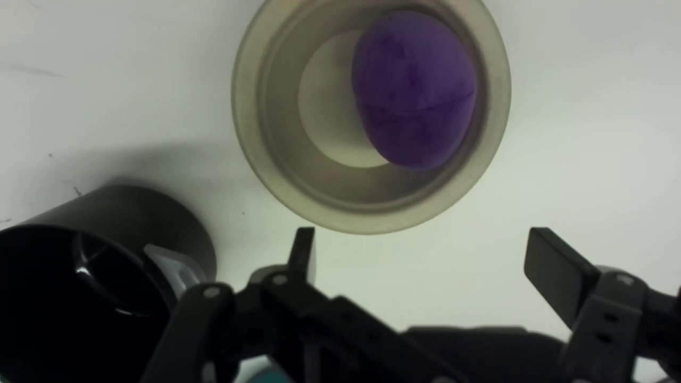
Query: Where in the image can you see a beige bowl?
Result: (367, 219)
